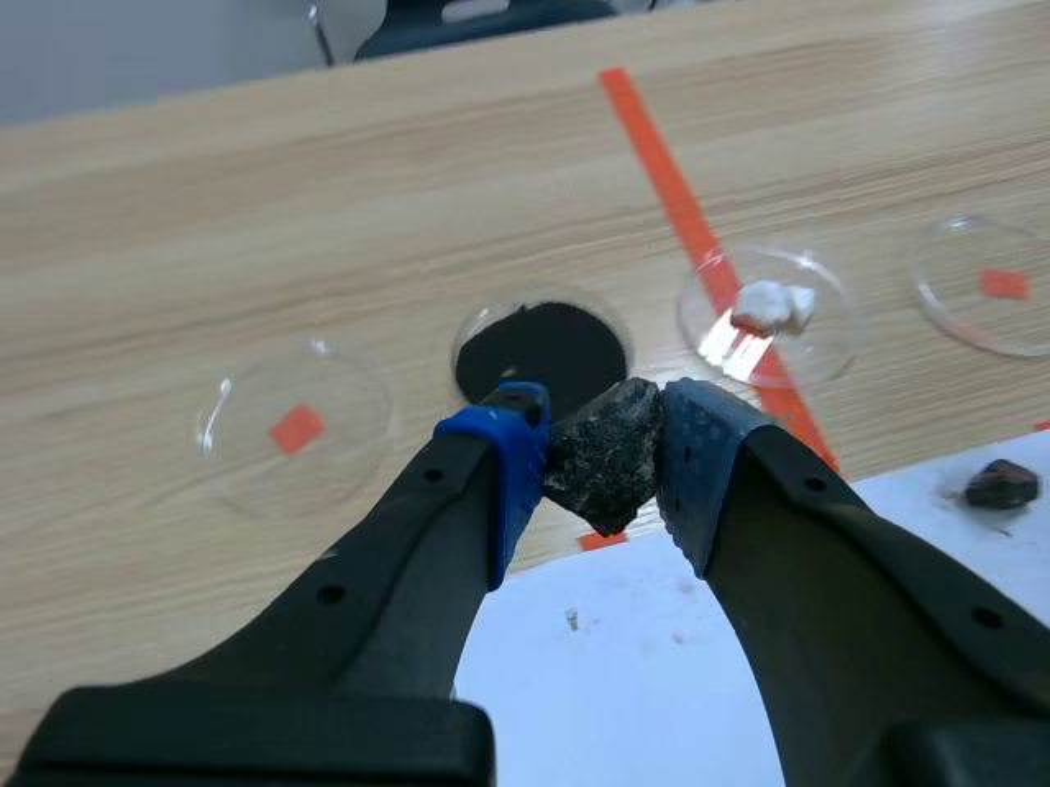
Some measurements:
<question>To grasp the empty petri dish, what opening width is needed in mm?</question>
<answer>88</answer>
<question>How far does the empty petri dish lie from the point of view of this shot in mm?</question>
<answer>306</answer>
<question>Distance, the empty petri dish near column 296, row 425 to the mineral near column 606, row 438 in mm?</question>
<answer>209</answer>
